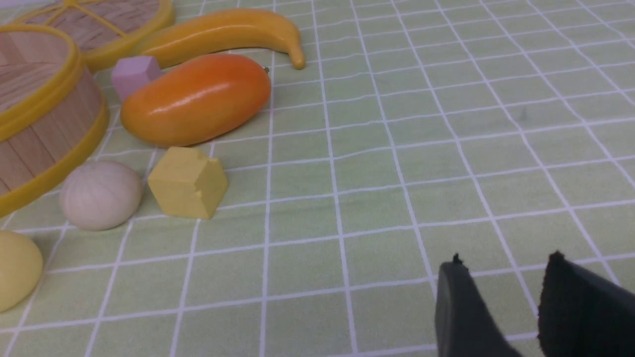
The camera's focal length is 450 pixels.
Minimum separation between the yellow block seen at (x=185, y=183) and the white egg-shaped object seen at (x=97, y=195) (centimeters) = 1.5
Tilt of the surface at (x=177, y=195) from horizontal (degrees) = 88
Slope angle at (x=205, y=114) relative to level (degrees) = 73
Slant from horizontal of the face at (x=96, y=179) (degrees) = 18
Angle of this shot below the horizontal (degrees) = 43
